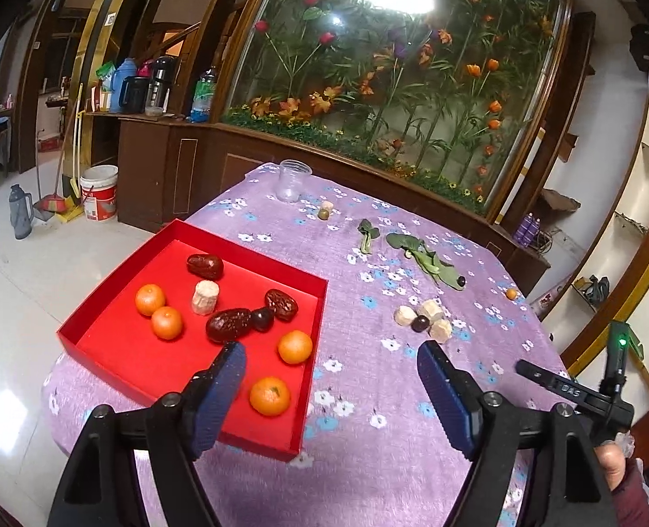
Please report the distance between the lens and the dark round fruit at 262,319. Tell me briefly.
280mm or so.
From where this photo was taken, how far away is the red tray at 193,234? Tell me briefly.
Approximately 344mm.
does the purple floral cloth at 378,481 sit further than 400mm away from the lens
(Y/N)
N
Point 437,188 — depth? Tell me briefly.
It's 1489mm away.
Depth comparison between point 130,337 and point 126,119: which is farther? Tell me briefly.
Point 126,119 is the farther one.
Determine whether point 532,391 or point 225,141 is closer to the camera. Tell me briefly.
It's point 532,391.
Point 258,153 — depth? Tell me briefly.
About 1379mm from the camera.
